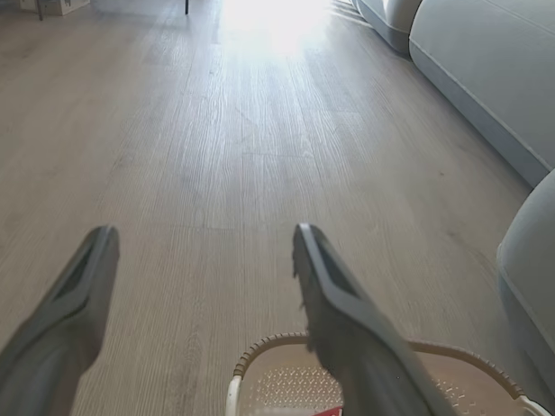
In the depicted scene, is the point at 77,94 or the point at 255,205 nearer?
the point at 255,205

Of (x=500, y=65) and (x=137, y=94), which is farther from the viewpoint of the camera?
(x=137, y=94)

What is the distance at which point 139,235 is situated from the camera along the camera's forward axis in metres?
0.817

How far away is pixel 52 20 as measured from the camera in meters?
1.908

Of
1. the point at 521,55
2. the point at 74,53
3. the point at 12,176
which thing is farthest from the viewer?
the point at 74,53

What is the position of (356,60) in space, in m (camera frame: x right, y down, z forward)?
(0.311, -0.594, 1.804)

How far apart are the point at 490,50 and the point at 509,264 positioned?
74.8 centimetres

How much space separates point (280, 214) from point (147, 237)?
27.5cm

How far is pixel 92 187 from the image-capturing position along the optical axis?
3.013 ft

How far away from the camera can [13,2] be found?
83.15 inches

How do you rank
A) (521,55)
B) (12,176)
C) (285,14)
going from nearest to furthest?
(12,176) < (521,55) < (285,14)

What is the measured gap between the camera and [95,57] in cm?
157.0

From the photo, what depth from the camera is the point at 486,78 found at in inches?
47.02

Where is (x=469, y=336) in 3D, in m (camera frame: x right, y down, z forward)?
(0.294, 0.198, 0.734)

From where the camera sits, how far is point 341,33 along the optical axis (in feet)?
6.909

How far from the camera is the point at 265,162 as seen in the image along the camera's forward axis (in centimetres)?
108.7

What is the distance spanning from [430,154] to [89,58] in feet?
3.996

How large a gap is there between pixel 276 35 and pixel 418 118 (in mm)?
898

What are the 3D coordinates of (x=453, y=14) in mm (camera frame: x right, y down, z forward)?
(535, -594, 1395)

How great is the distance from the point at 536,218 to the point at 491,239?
1.081 ft

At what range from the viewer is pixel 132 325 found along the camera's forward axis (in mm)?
656

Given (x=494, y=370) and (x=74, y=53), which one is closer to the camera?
(x=494, y=370)

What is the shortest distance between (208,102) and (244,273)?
736 millimetres
